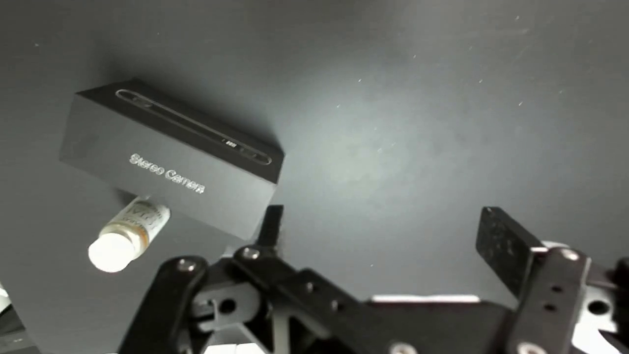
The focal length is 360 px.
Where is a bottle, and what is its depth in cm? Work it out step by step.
Location: (130, 233)
Edge pixels: (112, 218), (145, 250)
Apparent size = √((145 - 112)² + (250 - 218)²) = 46 px
Actual size ≈ 5.2 cm
Depth = focal length · actual size / apparent size = 360 · 5.2 / 46 = 40.7 cm
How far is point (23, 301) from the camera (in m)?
0.552
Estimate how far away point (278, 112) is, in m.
0.435
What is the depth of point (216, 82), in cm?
42.2
